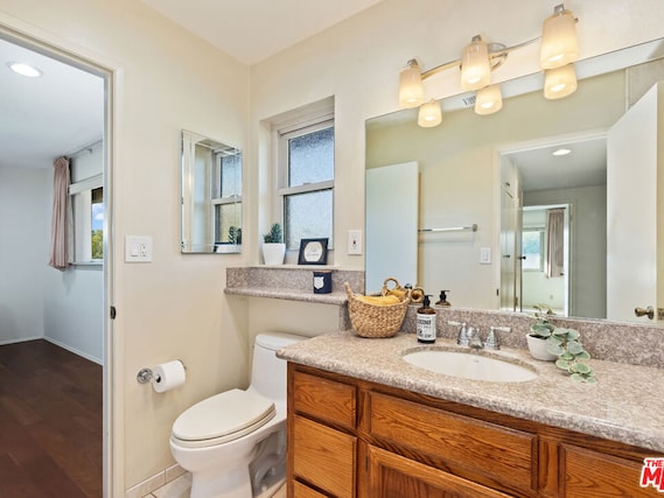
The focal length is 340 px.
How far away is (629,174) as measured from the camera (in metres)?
1.19

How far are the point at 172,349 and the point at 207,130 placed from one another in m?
1.23

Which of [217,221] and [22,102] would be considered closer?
[217,221]

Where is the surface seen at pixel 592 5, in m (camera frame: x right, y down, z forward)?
(0.91, -0.85, 1.22)

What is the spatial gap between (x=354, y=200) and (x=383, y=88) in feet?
1.82

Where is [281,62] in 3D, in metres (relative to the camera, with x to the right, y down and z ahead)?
(-0.31, -1.13, 2.06)

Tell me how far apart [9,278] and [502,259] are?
5.84m

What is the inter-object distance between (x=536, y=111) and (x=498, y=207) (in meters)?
0.38

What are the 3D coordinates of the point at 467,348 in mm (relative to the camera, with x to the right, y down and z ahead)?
(509, 374, 1304)

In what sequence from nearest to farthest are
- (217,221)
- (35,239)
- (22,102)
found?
(217,221) → (22,102) → (35,239)

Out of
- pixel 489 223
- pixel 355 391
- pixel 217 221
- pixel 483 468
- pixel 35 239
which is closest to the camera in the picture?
pixel 483 468

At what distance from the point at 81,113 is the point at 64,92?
43cm

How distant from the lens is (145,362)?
5.42 feet

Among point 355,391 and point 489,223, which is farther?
point 489,223

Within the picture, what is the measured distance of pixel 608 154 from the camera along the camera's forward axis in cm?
122

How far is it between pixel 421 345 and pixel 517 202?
0.69 m

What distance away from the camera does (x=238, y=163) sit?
2.13 metres

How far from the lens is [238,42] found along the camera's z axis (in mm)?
1972

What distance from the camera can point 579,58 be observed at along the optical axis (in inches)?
48.5

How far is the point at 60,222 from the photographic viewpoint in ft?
13.3

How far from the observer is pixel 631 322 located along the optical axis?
1.15 meters

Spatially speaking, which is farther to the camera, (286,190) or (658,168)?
(286,190)

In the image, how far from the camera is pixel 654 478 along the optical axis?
721mm
